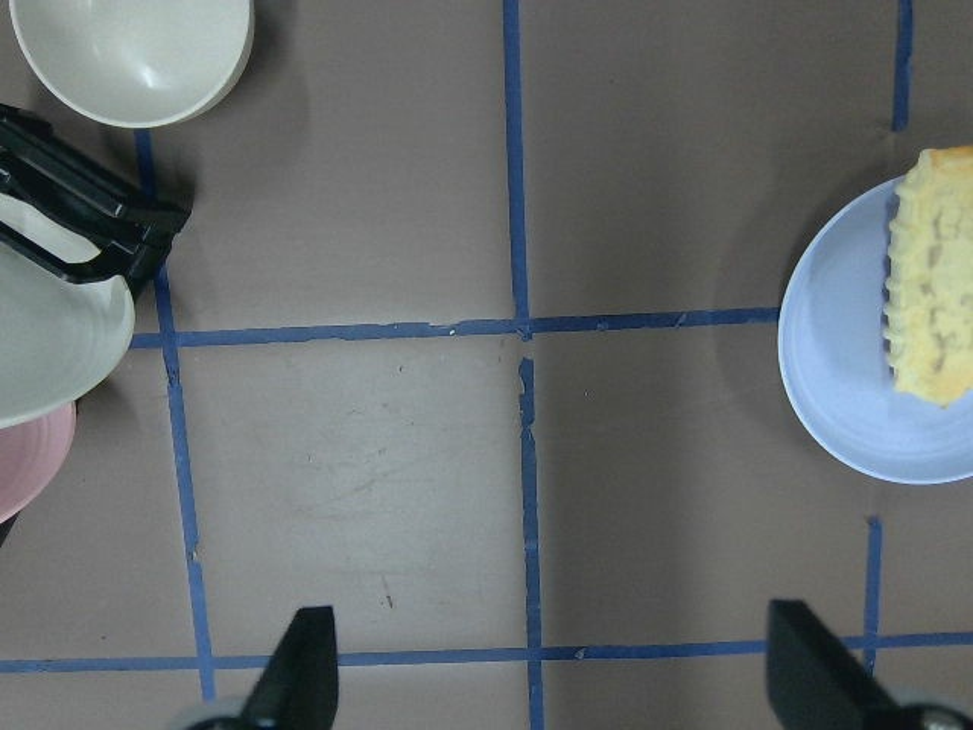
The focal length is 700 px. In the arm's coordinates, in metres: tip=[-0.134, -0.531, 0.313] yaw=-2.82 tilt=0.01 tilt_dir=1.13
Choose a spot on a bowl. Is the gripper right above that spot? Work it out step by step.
Bowl: pixel (126, 61)
Spot straight below the gripper: (516, 394)
Error right in the image ≈ -0.241 m
Error up in the image ≈ 0.218 m
Image right, in the arm's axes = (cos(yaw), sin(yaw)) = (cos(-2.82), sin(-2.82)) = (-0.949, -0.316)
Image up, in the arm's axes = (-sin(yaw), cos(yaw)) = (0.316, -0.949)
Move = error right × image right + error up × image up = -0.241 × (-0.949, -0.316) + 0.218 × (0.316, -0.949) = (0.298, -0.131) m
Target = tip + move = (-0.134, -0.531) + (0.298, -0.131) = (0.164, -0.662) m
Distance to move = √(0.298² + (-0.131)²) = 0.326 m
Lined up (within 0.02 m)? 0.326 ≥ 0.02, so no
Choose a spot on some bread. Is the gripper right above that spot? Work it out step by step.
Bread: pixel (931, 251)
Spot straight below the gripper: (516, 394)
Error right in the image ≈ 0.252 m
Error up in the image ≈ 0.090 m
Image right, in the arm's axes = (cos(yaw), sin(yaw)) = (cos(-2.82), sin(-2.82)) = (-0.949, -0.316)
Image up, in the arm's axes = (-sin(yaw), cos(yaw)) = (0.316, -0.949)
Move = error right × image right + error up × image up = 0.252 × (-0.949, -0.316) + 0.090 × (0.316, -0.949) = (-0.211, -0.165) m
Target = tip + move = (-0.134, -0.531) + (-0.211, -0.165) = (-0.345, -0.696) m
Distance to move = √((-0.211)² + (-0.165)²) = 0.268 m
Lined up (within 0.02 m)? 0.268 ≥ 0.02, so no
